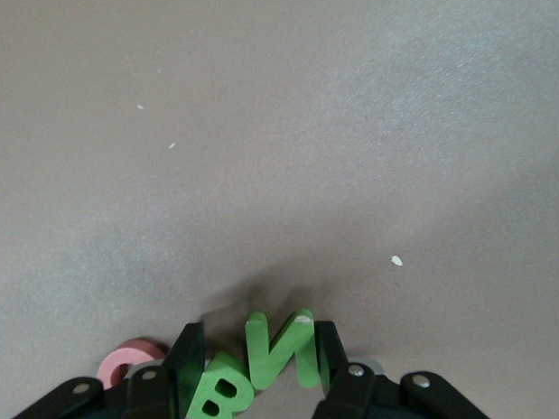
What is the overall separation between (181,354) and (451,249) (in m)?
0.115

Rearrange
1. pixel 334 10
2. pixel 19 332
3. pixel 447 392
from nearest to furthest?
pixel 447 392
pixel 334 10
pixel 19 332

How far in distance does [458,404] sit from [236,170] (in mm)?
113

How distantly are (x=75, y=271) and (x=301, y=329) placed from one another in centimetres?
10.7

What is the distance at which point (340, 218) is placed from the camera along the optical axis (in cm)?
14.8

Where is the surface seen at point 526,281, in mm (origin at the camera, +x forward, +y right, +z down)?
(142, 102, 30)

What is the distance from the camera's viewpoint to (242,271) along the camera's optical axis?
154mm

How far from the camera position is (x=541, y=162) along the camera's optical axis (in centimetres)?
13.8

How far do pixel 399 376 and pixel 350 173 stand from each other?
90mm

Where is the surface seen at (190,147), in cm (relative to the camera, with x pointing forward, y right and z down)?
(15.2, -3.8, -2.7)

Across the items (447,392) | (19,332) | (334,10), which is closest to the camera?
(447,392)

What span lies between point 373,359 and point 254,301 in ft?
0.190

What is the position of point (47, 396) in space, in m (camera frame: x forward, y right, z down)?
(0.102, -0.068, 0.055)

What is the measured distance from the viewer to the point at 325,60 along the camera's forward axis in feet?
0.473

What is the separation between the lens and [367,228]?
0.482 feet

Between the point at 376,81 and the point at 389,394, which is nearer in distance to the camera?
the point at 389,394

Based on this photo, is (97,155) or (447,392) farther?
(97,155)

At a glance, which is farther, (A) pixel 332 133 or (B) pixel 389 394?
(A) pixel 332 133

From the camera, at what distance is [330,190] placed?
14.7 centimetres

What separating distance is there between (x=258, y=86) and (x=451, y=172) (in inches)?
3.45

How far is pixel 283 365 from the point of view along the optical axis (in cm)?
14.5

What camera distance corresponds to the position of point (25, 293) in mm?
165

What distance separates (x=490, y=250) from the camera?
143mm
